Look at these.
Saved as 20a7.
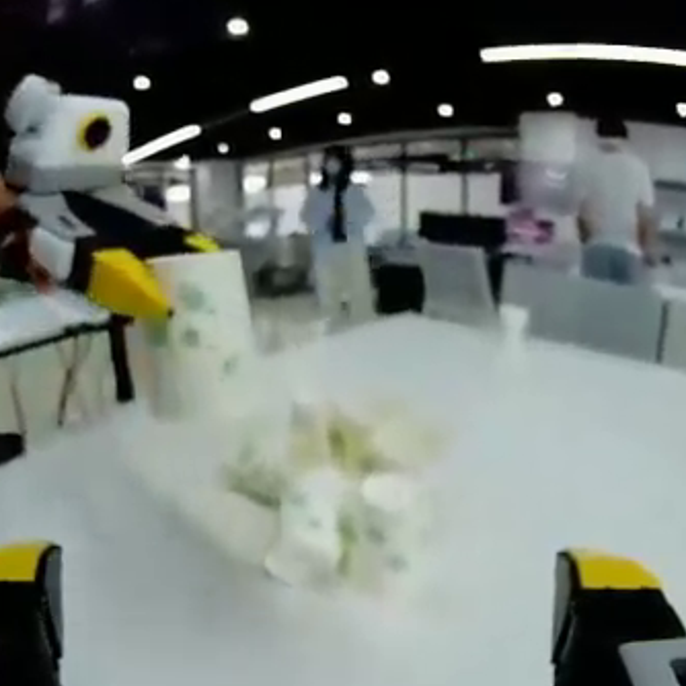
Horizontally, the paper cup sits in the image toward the left.
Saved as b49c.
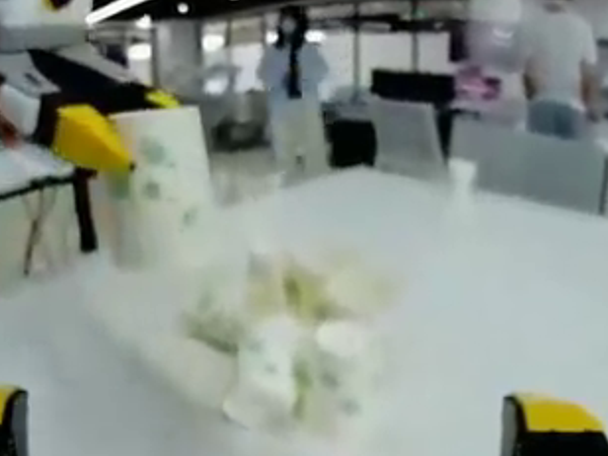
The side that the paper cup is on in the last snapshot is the left.
